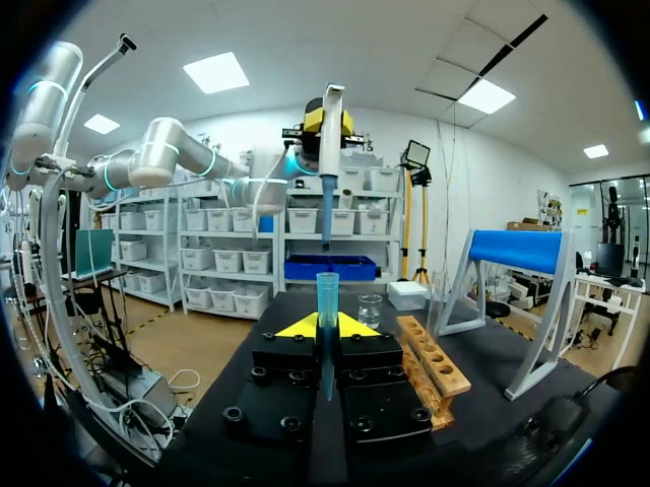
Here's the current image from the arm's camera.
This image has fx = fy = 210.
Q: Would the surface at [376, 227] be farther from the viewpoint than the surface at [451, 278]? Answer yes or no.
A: No
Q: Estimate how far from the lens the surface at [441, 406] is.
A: 0.6 feet
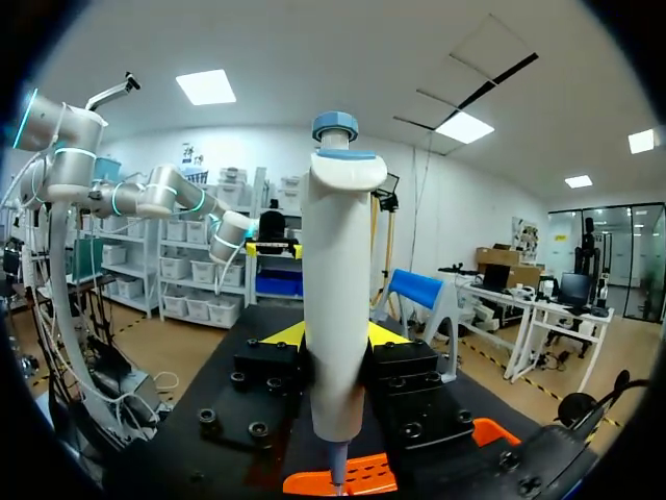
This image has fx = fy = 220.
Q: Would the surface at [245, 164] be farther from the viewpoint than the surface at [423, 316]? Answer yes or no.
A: No
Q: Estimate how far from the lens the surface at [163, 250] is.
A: 7.4 feet
